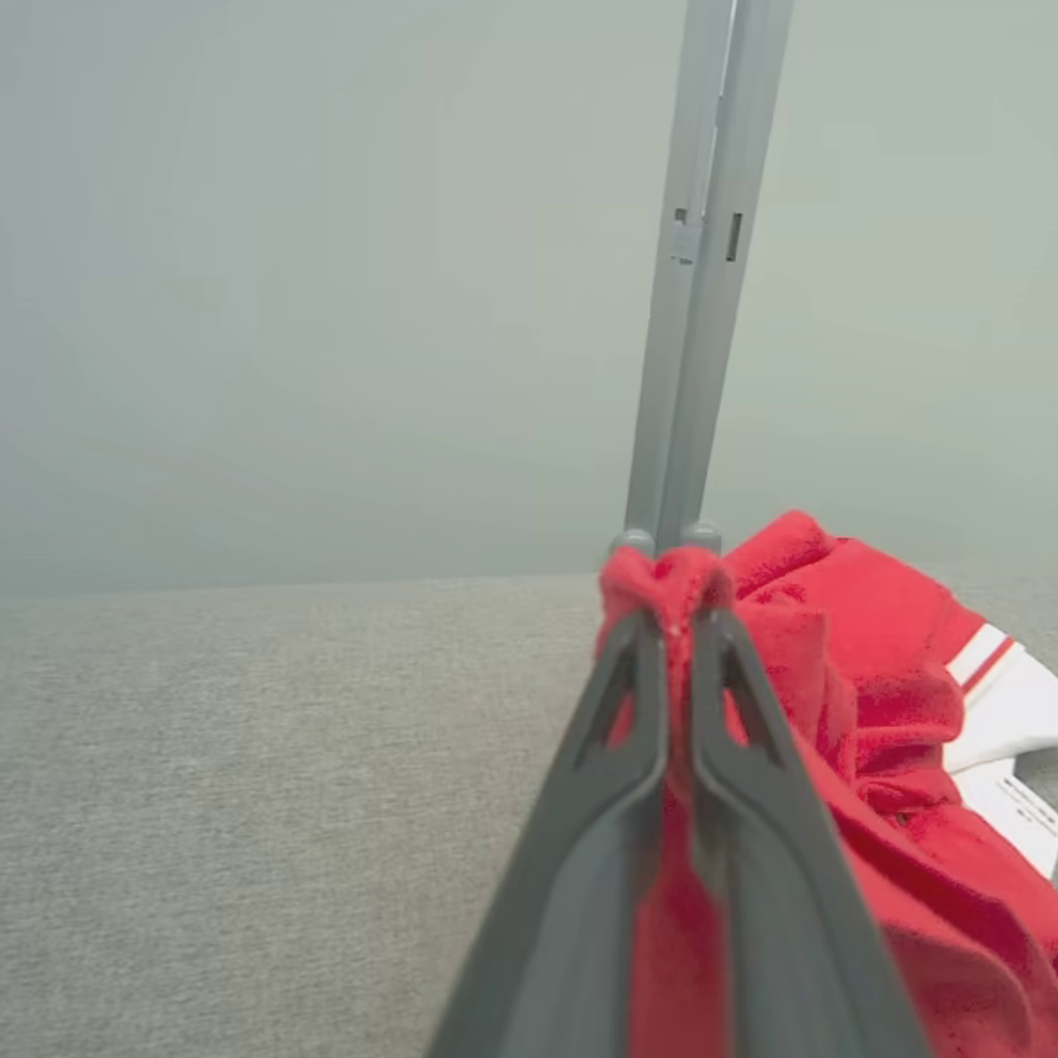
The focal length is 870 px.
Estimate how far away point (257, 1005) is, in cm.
21.2
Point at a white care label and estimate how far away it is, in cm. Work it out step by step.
Location: (1001, 789)
Endpoints: (973, 768), (1057, 851)
Size in the image = sqrt((1057 - 973)^2 + (851 - 768)^2) = 118 px
True size ≈ 3.8 cm
Distance from the camera = focal length * true size / size in the image = 870 * 3.8 / 118 = 28.0 cm
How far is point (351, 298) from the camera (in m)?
0.60
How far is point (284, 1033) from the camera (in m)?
0.21
